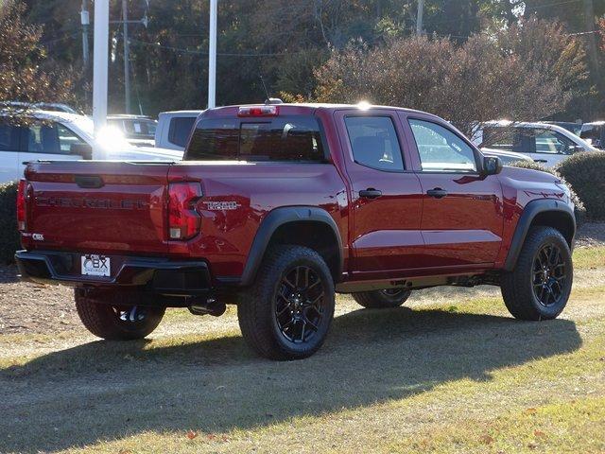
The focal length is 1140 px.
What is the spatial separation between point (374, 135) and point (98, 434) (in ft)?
12.7

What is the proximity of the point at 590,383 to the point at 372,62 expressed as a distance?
12293mm

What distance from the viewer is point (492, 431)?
5.88 m

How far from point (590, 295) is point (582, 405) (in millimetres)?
5737

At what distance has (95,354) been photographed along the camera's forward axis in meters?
8.51

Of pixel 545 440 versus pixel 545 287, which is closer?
pixel 545 440

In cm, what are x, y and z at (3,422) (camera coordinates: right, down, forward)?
(-167, 109, 639)

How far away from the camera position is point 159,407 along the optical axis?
669cm

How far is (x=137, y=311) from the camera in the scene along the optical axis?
9.21 metres

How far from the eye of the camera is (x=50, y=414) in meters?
6.56

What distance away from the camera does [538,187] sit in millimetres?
10195

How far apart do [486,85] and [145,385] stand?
12768 millimetres

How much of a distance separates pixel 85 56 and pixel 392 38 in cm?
2128

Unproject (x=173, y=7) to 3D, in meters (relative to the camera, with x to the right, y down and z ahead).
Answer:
(-6.25, -10.65, 55.47)

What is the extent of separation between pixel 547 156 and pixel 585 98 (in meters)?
30.9

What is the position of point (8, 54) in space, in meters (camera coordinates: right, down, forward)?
(-3.23, -1.89, 12.55)

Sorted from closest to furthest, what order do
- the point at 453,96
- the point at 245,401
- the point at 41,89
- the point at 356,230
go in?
1. the point at 245,401
2. the point at 356,230
3. the point at 41,89
4. the point at 453,96

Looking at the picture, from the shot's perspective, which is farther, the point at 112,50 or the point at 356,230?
the point at 112,50

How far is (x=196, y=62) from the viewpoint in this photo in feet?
179

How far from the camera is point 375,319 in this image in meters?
10.5

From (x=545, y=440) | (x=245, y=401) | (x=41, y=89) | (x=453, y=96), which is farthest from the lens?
(x=453, y=96)

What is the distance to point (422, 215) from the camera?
29.9ft

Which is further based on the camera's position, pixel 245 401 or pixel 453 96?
pixel 453 96
